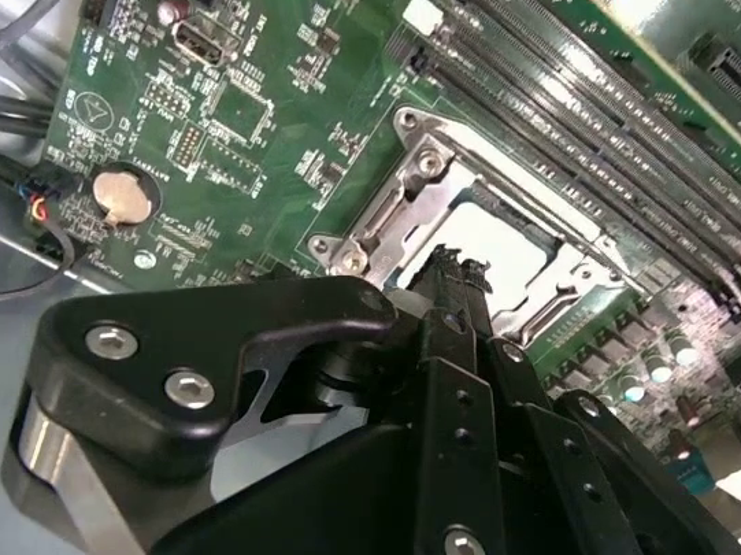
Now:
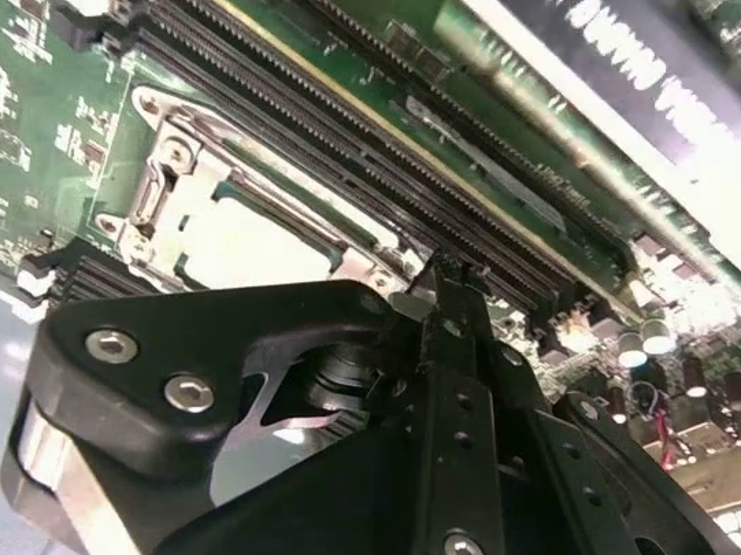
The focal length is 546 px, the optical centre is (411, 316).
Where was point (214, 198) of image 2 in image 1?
[452, 204]
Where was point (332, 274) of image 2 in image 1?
[542, 271]
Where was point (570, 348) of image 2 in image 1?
out of view
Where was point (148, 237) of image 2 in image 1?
[368, 251]
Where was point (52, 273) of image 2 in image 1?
hidden
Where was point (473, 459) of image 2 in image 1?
on the gripper
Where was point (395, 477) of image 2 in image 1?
on the gripper
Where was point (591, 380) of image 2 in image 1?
out of view
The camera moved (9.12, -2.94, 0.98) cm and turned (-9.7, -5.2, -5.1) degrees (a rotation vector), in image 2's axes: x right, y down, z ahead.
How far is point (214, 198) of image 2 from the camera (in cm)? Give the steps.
In image 1: (452, 204)
Lens distortion: small
Without the rotation = (452, 204) rotated by (9.7, 5.2, 5.1) degrees = (521, 108)
Shift in x = 521 - 214 = 307 px
Pixels from centre = 521 - 411 = 110 px
Depth = (focal length * move right - pixels from centre * move ahead) / shift = (546 * 9.12 - 110 * 0.98) / 307 = (4979.52 - 107.8) / 307 = 4871.72 / 307 = 15.9 cm
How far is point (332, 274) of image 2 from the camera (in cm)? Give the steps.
In image 1: (542, 271)
Lens distortion: small
Without the rotation = (542, 271) rotated by (9.7, 5.2, 5.1) degrees = (608, 188)
Shift in x = 608 - 332 = 276 px
Pixels from centre = 608 - 411 = 197 px
Depth = (focal length * move right - pixels from centre * move ahead) / shift = (546 * 9.12 - 197 * 0.98) / 276 = (4979.52 - 193.06) / 276 = 4786.46 / 276 = 17.3 cm
